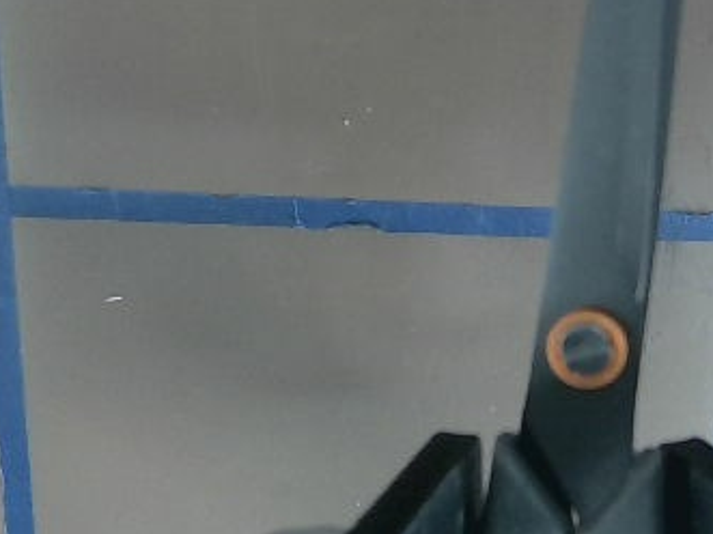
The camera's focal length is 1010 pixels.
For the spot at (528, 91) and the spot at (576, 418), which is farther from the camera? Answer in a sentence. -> Of the spot at (528, 91) and the spot at (576, 418), the more remote from the camera is the spot at (528, 91).
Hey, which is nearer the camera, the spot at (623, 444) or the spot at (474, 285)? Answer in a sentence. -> Of the spot at (474, 285) and the spot at (623, 444), the one nearer the lens is the spot at (623, 444).
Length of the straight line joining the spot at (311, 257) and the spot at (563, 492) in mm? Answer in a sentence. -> Taking depth into account, the spot at (311, 257) and the spot at (563, 492) are 197 millimeters apart.
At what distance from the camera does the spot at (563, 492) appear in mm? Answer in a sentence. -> Relative to the camera, the spot at (563, 492) sits at a depth of 136 millimeters.
